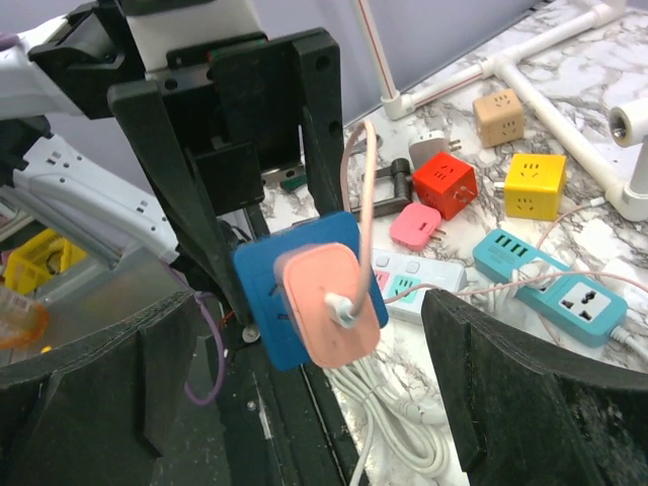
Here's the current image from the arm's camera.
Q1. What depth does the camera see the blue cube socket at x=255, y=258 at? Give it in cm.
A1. Roughly 17.5cm.

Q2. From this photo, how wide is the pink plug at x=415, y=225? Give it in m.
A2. Roughly 0.069m.

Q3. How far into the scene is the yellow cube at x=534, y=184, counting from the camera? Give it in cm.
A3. Roughly 46.3cm.

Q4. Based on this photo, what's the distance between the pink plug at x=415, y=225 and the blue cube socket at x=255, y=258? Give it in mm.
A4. Roughly 407mm.

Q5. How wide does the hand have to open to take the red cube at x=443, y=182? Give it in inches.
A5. Roughly 3.1in.

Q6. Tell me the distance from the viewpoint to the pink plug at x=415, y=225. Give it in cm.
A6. Roughly 55.0cm.

